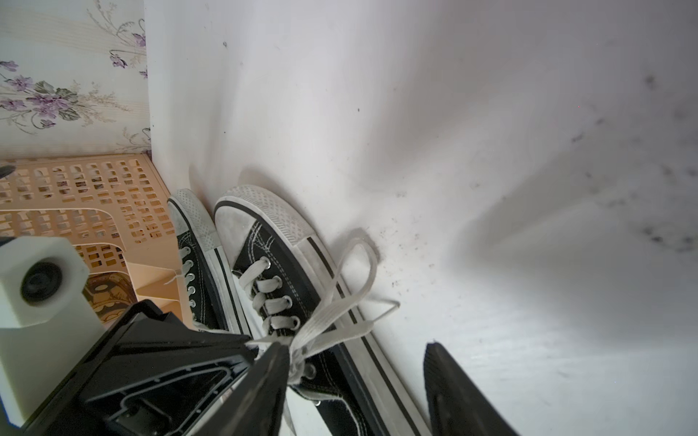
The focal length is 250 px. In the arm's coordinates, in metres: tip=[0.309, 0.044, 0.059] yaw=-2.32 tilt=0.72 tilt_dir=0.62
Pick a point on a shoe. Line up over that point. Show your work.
Shoe: at (284, 270)
Spot straight below the gripper: (418, 288)
Offset right in the picture ≈ -0.090 m
Offset up in the picture ≈ -0.013 m (measured parallel to the ground, though from here the point appears above the landing spot)
Picture right, in the arm's axes = (cos(yaw), sin(yaw)) = (cos(-2.32), sin(-2.32)) = (-0.681, -0.732)
Picture up, in the arm's axes = (-sin(yaw), cos(yaw)) = (0.732, -0.681)
Move = offset right · picture right + offset up · picture up = -0.090 · (-0.681, -0.732) + (-0.013) · (0.732, -0.681) = (0.052, 0.075) m
Goal = tip + move = (0.309, 0.044) + (0.052, 0.075) = (0.361, 0.119) m
Distance to move = √(0.052² + 0.075²) = 0.091 m
Lined up before moving (within 0.02 m)? 0.091 ≥ 0.02, so no
